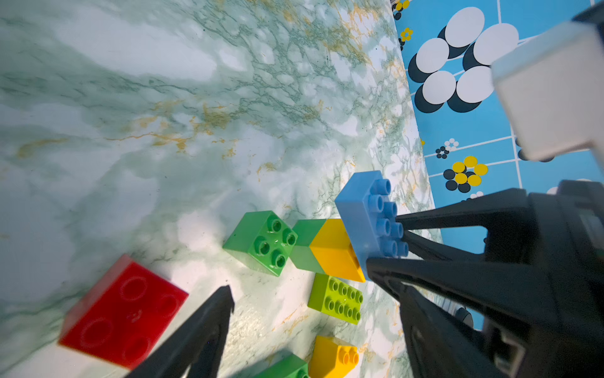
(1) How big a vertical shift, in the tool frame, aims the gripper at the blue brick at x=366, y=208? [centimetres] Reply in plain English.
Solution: The up/down offset of the blue brick at x=366, y=208 from the tool axis, in the gripper's own frame, is 2.3 centimetres up.
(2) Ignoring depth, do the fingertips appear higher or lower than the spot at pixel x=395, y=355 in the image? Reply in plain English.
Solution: The fingertips are higher in the image.
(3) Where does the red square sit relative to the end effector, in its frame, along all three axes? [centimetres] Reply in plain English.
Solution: Relative to the jaws and in their own frame, the red square is 8.3 centimetres to the left, 0.4 centimetres down and 0.8 centimetres back.
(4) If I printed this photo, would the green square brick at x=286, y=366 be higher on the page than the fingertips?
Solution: No.
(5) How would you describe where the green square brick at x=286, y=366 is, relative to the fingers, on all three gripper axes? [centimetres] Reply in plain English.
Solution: For the jaws to reach the green square brick at x=286, y=366, they need to travel 2.1 centimetres to the left, 12.1 centimetres down and 2.7 centimetres forward.
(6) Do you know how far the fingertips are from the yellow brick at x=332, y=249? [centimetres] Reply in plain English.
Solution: Distance from the claw tips to the yellow brick at x=332, y=249 is estimated at 6.1 centimetres.
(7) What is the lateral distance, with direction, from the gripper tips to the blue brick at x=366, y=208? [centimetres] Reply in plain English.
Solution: I need to move sideways to line up with the blue brick at x=366, y=208, and the move is 2.9 centimetres to the right.
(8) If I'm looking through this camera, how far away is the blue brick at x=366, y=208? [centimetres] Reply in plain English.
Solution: The blue brick at x=366, y=208 sits 11.4 centimetres from the camera.
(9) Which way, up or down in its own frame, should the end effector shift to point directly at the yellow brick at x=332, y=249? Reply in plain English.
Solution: To aim directly at the yellow brick at x=332, y=249, the end effector must shift, in its own frame, down.
